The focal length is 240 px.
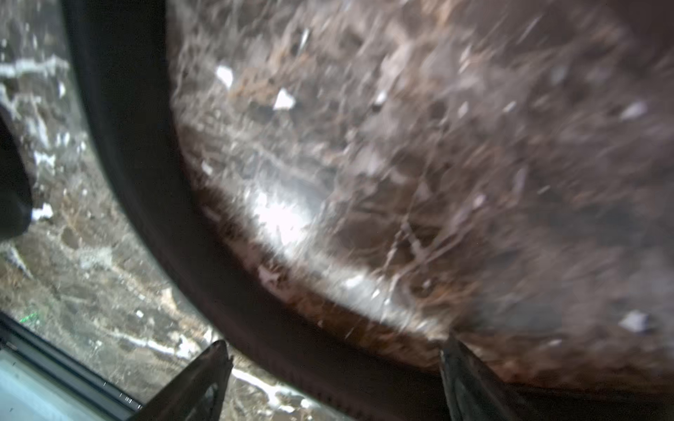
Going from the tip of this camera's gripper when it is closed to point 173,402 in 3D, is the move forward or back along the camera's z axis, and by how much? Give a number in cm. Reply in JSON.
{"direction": "back", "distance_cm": 3.2}

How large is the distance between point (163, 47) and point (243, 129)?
5.0cm

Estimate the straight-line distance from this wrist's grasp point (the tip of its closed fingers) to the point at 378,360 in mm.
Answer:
35

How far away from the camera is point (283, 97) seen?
96 mm

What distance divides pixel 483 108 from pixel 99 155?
0.522 feet

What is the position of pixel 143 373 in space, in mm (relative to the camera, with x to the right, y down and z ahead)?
(-153, 118, 189)

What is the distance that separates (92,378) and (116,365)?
0.154ft

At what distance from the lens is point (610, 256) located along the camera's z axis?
3.13 inches

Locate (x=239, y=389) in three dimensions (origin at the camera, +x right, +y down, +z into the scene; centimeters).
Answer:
(-6.3, 11.0, 15.9)

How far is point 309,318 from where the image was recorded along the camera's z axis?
0.125 metres

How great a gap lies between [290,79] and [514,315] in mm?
125

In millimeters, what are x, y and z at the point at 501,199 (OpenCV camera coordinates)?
(60, -5, 84)

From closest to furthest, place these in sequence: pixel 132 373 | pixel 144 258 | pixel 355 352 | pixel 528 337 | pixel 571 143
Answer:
pixel 571 143
pixel 528 337
pixel 355 352
pixel 144 258
pixel 132 373

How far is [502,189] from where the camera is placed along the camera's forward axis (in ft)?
0.272

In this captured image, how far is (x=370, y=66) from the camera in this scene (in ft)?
0.276

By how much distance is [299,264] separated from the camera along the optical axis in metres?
0.116

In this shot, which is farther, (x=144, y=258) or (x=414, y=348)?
(x=144, y=258)

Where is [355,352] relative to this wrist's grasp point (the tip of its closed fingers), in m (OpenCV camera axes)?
(0.010, 0.014, 0.024)

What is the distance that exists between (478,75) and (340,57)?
0.154 ft

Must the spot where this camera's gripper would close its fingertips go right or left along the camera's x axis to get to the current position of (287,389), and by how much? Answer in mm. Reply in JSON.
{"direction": "left", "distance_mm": 29}

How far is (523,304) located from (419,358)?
50 millimetres

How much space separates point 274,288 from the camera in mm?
126

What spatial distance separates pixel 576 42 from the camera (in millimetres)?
68

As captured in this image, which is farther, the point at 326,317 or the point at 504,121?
the point at 326,317

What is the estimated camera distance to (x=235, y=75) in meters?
0.099

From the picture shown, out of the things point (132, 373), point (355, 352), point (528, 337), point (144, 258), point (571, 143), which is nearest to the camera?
point (571, 143)

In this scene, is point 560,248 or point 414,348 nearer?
point 560,248
